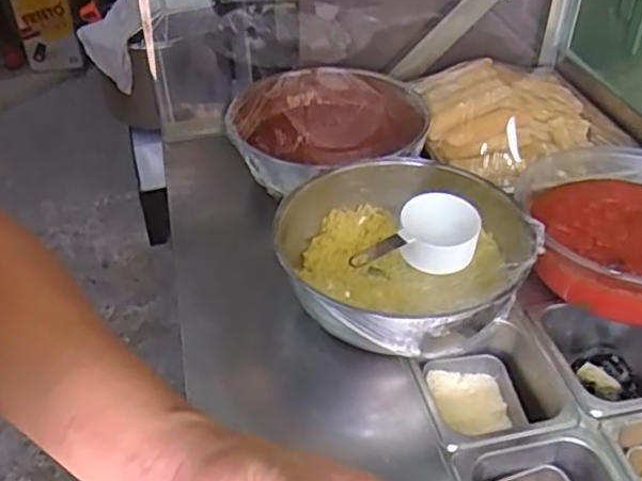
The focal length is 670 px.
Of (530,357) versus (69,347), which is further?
(530,357)

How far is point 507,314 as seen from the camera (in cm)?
86.1

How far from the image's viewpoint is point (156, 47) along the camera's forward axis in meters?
1.85

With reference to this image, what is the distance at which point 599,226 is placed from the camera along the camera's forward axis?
90.8 cm

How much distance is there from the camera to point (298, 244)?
91.4cm

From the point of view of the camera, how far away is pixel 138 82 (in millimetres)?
1882

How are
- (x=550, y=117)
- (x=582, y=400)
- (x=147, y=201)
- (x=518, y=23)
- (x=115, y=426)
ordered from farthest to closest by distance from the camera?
(x=147, y=201)
(x=518, y=23)
(x=550, y=117)
(x=582, y=400)
(x=115, y=426)

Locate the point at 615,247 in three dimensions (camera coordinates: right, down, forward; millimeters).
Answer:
(379, 10, 872)

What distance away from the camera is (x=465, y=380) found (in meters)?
0.87

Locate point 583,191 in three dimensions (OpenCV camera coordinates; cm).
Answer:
(38.1, -7.1, 98.2)

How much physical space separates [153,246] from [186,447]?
1844 mm

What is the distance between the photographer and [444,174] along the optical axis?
90.8cm

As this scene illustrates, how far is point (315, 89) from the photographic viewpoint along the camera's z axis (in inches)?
47.31

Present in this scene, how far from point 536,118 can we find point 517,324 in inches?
17.53

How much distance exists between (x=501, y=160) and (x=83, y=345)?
797 millimetres

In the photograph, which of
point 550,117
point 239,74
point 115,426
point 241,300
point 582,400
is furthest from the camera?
point 239,74

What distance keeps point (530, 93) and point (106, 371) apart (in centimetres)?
97.6

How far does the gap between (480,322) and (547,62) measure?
2.155ft

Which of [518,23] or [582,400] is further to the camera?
[518,23]

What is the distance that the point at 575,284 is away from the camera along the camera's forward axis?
0.83m

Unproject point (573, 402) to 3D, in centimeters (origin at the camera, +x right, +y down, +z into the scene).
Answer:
(28.2, 18.1, 75.8)

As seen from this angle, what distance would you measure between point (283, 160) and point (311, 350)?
274mm

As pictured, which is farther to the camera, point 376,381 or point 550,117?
point 550,117
